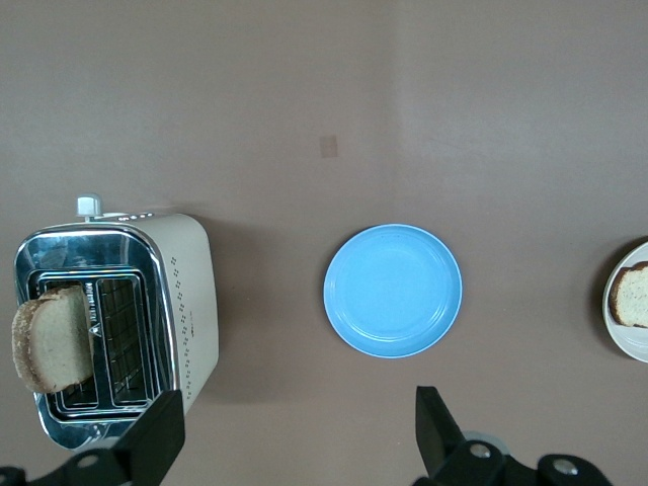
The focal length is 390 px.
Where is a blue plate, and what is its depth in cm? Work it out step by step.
Location: (392, 282)
Opposite edges: (324, 291), (461, 291)
Size in the image = 461 - 324 = 137 px
Actual size: about 19.7 cm
Depth = focal length * actual size / size in the image = 390 * 19.7 / 137 = 56.1 cm
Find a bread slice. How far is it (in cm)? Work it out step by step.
Location: (51, 339)
Opposite edges: (48, 290), (54, 390)
Size in the image = sqrt((54 - 48)^2 + (390 - 290)^2) = 100 px
Actual size: about 9.8 cm
Depth = focal length * actual size / size in the image = 390 * 9.8 / 100 = 38.2 cm
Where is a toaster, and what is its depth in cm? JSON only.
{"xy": [140, 265], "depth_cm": 38.8}
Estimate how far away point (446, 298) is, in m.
0.571
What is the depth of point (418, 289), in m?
0.574
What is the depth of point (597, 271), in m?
0.581
